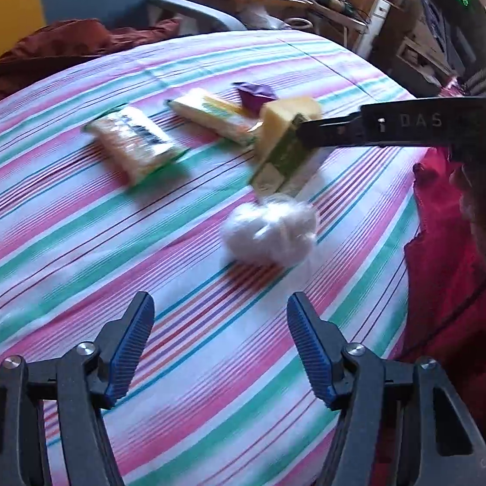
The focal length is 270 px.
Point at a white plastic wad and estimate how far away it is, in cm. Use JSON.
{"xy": [269, 232], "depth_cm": 16.7}
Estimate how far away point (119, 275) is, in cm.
17.0
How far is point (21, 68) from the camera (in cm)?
31.3
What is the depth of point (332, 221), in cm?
21.9
